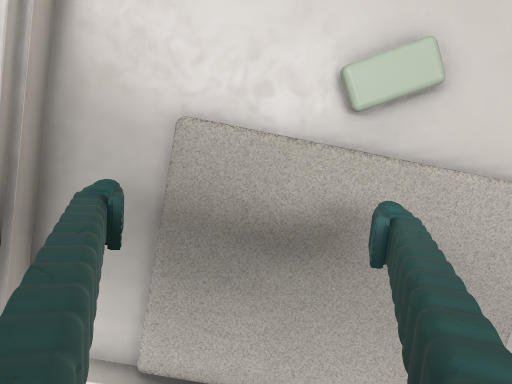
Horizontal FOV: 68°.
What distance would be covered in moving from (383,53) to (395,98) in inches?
1.82

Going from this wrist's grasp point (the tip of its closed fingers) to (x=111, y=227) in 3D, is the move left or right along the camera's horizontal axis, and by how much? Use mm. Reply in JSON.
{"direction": "left", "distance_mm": 92}

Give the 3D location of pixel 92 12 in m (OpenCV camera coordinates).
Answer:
(-0.167, -0.183, 0.387)

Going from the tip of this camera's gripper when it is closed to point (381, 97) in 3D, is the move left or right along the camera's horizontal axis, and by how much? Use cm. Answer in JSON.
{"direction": "right", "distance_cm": 13.3}

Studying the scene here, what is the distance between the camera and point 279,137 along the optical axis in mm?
395

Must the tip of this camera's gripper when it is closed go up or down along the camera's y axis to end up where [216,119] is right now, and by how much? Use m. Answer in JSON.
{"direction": "up", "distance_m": 0.100}

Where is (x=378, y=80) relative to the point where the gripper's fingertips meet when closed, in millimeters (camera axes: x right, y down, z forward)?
(129, -133, 79)

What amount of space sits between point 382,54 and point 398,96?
0.045 meters

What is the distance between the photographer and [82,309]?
0.370 ft

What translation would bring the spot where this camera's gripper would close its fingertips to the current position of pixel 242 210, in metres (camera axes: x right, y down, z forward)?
(-0.009, -0.002, 0.102)

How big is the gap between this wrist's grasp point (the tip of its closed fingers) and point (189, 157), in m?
0.124

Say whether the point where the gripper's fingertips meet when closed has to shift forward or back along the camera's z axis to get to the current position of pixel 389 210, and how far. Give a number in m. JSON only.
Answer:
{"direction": "back", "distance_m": 0.022}

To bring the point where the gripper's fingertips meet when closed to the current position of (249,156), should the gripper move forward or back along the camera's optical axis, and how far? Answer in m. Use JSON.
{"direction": "forward", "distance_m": 0.092}

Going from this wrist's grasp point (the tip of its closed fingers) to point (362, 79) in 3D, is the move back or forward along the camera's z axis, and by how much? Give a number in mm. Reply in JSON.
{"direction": "forward", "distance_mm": 78}

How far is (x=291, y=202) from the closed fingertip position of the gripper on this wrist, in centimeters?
11.1

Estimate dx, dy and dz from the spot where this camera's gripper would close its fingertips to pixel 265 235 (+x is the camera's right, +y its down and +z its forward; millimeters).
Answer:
(16, 25, 107)

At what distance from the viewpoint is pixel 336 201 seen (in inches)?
15.90

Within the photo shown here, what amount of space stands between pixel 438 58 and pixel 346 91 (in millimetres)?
94

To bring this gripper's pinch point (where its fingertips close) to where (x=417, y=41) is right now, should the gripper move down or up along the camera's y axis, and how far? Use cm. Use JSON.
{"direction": "up", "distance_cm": 17.1}

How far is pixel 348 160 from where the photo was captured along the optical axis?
397 millimetres
